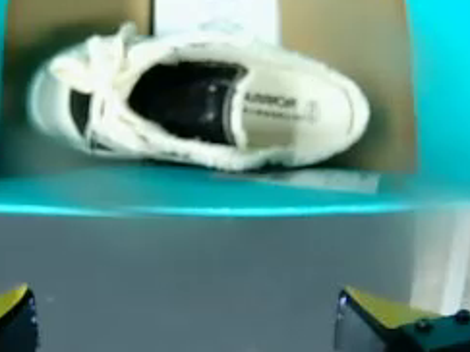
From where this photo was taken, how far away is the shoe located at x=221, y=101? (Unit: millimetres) 261 millimetres.
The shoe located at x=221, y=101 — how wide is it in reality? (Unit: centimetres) 8.4 centimetres.
